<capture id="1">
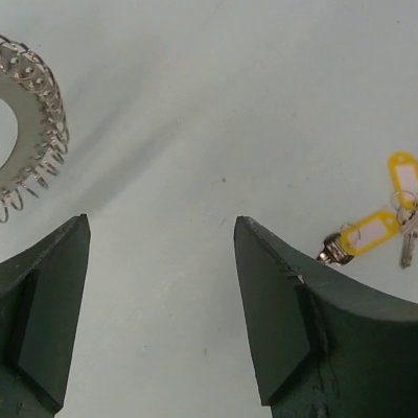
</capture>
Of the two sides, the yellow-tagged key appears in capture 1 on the right.
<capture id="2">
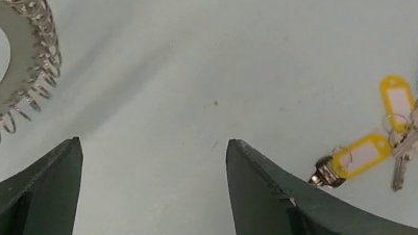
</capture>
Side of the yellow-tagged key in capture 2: right.
